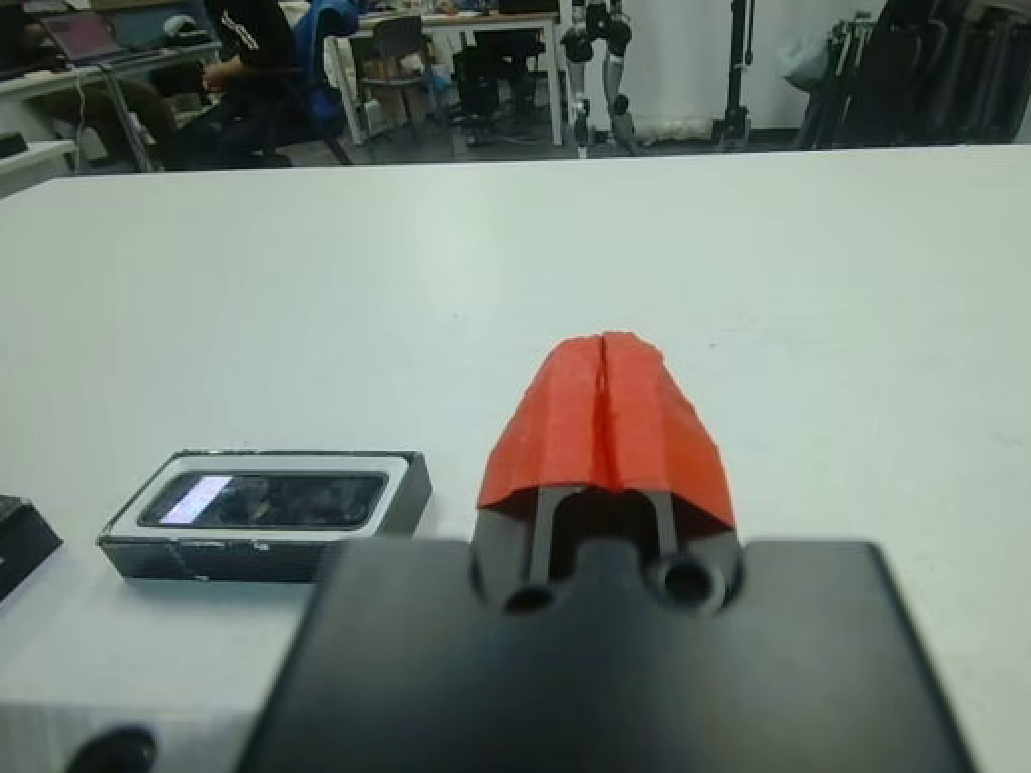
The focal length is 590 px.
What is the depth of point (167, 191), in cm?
62.7
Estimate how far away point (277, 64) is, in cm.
235.6
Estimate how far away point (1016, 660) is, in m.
0.18
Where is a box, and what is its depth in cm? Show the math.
Location: (217, 515)
Edges: (114, 516), (420, 516)
Size in pixels = 420 − 114 = 306 px
Real size ≈ 10.8 cm
Depth = focal length × real size / size in pixels = 590 × 10.8 / 306 = 20.8 cm
